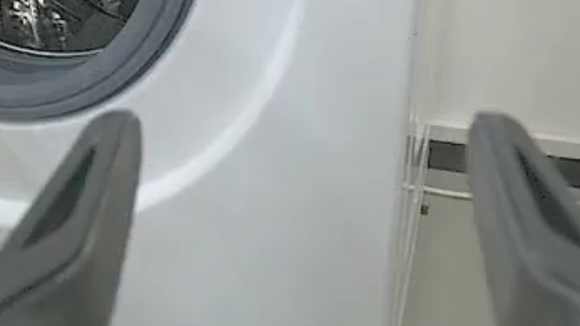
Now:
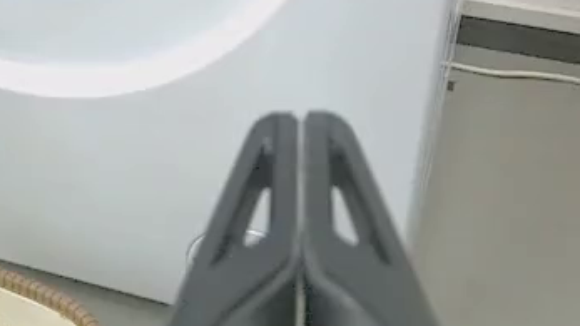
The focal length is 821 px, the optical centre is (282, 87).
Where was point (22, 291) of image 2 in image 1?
out of view
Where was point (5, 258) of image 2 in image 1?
out of view
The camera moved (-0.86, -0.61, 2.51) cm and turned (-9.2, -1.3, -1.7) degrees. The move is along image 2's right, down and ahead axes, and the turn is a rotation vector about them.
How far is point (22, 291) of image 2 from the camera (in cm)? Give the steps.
Same point in image 1: out of view, so can't triangulate
Depth: about 55.9 cm
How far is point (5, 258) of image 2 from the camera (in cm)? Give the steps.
Same point in image 1: out of view, so can't triangulate
Depth: about 72.3 cm
